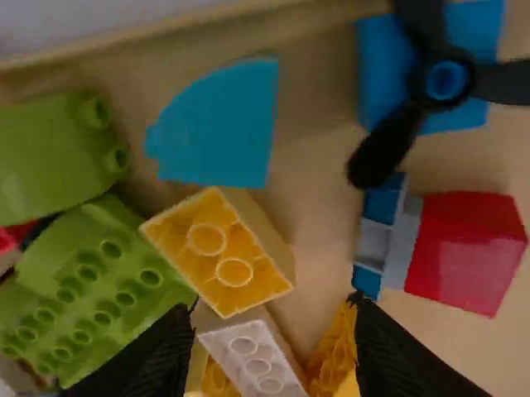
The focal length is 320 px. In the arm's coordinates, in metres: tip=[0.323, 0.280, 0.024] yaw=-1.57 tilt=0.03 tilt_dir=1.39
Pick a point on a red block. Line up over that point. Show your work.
Red block: pixel (464, 252)
Where the gripper would land: (275, 270)
Gap right in the picture ≈ 0.061 m
Gap up in the picture ≈ 0.012 m
Picture right, in the arm's axes = (cos(yaw), sin(yaw)) = (cos(-1.57), sin(-1.57)) = (0.001, -1.000)
Picture up, in the arm's axes = (-sin(yaw), cos(yaw)) = (1.000, 0.001)
Move = gap right × picture right + gap up × picture up = 0.061 × (0.001, -1.000) + 0.012 × (1.000, 0.001) = (0.012, -0.061) m
Goal = tip + move = (0.323, 0.280) + (0.012, -0.061) = (0.335, 0.219) m
Length of the move = √(0.012² + (-0.061)²) = 0.062 m
Lined up already (within 0.02 m)? 0.062 ≥ 0.02, so no
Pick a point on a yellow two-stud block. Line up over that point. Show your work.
Yellow two-stud block: pixel (233, 258)
Where the gripper would land: (275, 270)
Gap right in the picture ≈ -0.014 m
Gap up in the picture ≈ 0.006 m
Picture right, in the arm's axes = (cos(yaw), sin(yaw)) = (cos(-1.57), sin(-1.57)) = (0.001, -1.000)
Picture up, in the arm's axes = (-sin(yaw), cos(yaw)) = (1.000, 0.001)
Move = gap right × picture right + gap up × picture up = -0.014 × (0.001, -1.000) + 0.006 × (1.000, 0.001) = (0.006, 0.014) m
Goal = tip + move = (0.323, 0.280) + (0.006, 0.014) = (0.329, 0.294) m
Length of the move = √(0.006² + 0.014²) = 0.015 m
Lined up already (within 0.02 m)? 0.015 < 0.02, so yes
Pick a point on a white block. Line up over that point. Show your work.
White block: pixel (252, 351)
Where the gripper would land: (275, 270)
Gap right in the picture ≈ -0.011 m
Gap up in the picture ≈ -0.056 m
Picture right, in the arm's axes = (cos(yaw), sin(yaw)) = (cos(-1.57), sin(-1.57)) = (0.001, -1.000)
Picture up, in the arm's axes = (-sin(yaw), cos(yaw)) = (1.000, 0.001)
Move = gap right × picture right + gap up × picture up = -0.011 × (0.001, -1.000) + (-0.056) × (1.000, 0.001) = (-0.056, 0.011) m
Goal = tip + move = (0.323, 0.280) + (-0.056, 0.011) = (0.267, 0.291) m
Length of the move = √((-0.056)² + 0.011²) = 0.057 m
Lined up already (within 0.02 m)? 0.057 ≥ 0.02, so no
